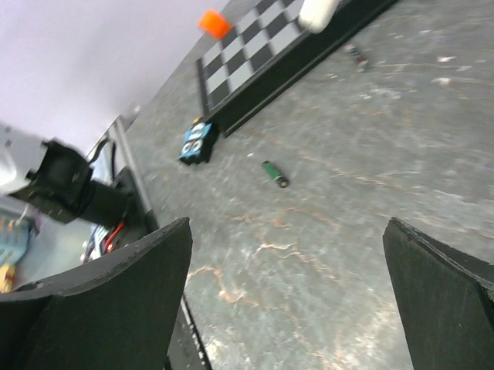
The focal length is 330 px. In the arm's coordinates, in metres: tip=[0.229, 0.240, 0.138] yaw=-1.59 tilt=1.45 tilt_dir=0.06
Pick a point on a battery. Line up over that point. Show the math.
Battery: pixel (268, 166)
Going straight down, the gripper lands at: (388, 286)
Error right in the picture: about -0.110 m
Error up in the picture: about 0.143 m
Picture right, in the arm's axes = (cos(yaw), sin(yaw)) = (cos(-1.59), sin(-1.59)) = (-0.019, -1.000)
Picture up, in the arm's axes = (-sin(yaw), cos(yaw)) = (1.000, -0.019)
Move = error right * picture right + error up * picture up = -0.110 * (-0.019, -1.000) + 0.143 * (1.000, -0.019) = (0.145, 0.107) m
New position = tip + move = (0.229, 0.240) + (0.145, 0.107) = (0.374, 0.347) m
Length of the move = sqrt(0.145^2 + 0.107^2) = 0.180 m
Lined up before moving (within 0.02 m)? 0.180 >= 0.02, so no
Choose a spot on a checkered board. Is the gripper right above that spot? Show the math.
Checkered board: pixel (266, 31)
Going straight down, the gripper lands at: (388, 286)
Error right in the picture: about -0.096 m
Error up in the picture: about 0.328 m
Picture right, in the arm's axes = (cos(yaw), sin(yaw)) = (cos(-1.59), sin(-1.59)) = (-0.019, -1.000)
Picture up, in the arm's axes = (-sin(yaw), cos(yaw)) = (1.000, -0.019)
Move = error right * picture right + error up * picture up = -0.096 * (-0.019, -1.000) + 0.328 * (1.000, -0.019) = (0.330, 0.090) m
New position = tip + move = (0.229, 0.240) + (0.330, 0.090) = (0.559, 0.330) m
Length of the move = sqrt(0.330^2 + 0.090^2) = 0.342 m
Lined up (within 0.02 m)? 0.342 >= 0.02, so no
